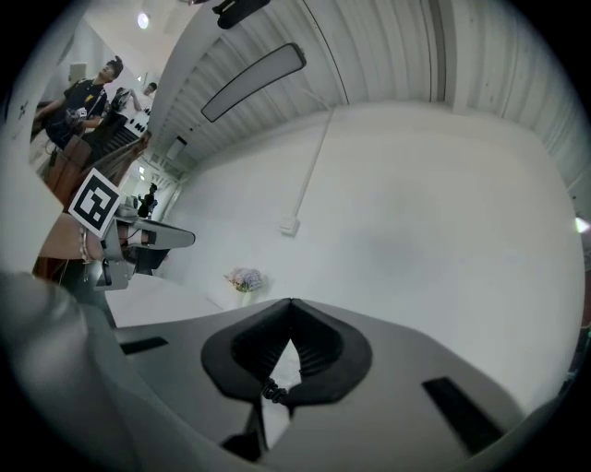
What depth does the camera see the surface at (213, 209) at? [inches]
49.4 in

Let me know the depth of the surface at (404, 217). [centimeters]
48.1 cm

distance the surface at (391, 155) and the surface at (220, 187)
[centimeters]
155.0 cm

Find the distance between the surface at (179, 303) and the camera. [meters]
0.565 m

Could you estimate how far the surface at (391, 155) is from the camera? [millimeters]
601 mm

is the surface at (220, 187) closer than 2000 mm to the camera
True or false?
true

